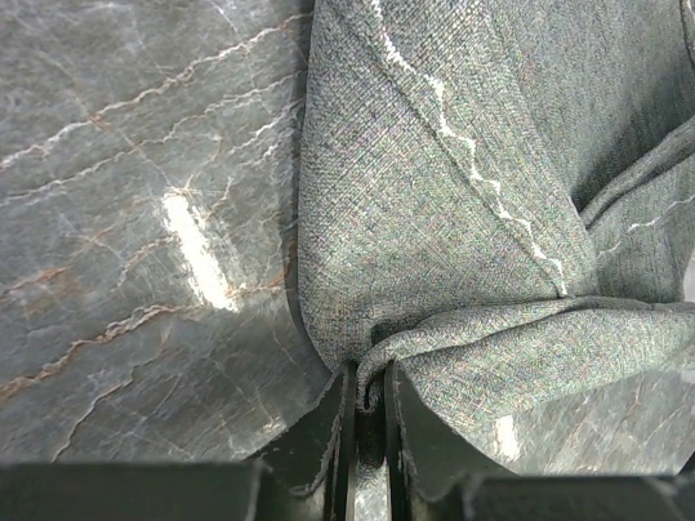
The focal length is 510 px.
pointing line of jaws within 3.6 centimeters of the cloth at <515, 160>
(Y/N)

N

